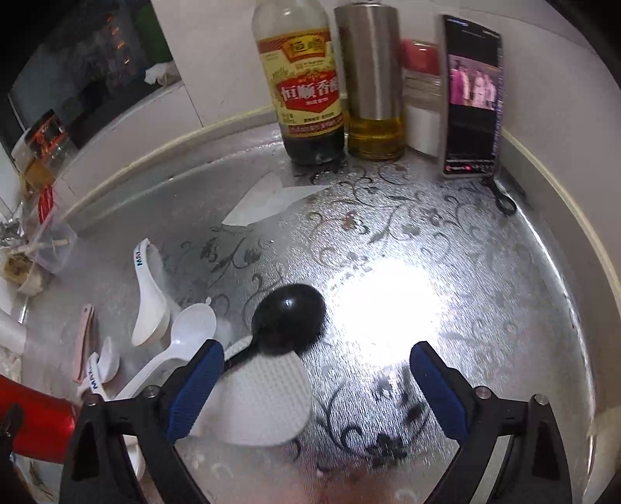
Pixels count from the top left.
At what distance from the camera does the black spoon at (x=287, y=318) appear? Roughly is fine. Roughly 0.13 m from the viewpoint.
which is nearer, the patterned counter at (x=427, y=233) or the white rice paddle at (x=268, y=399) the white rice paddle
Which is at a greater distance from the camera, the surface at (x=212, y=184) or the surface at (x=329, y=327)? My answer is the surface at (x=212, y=184).
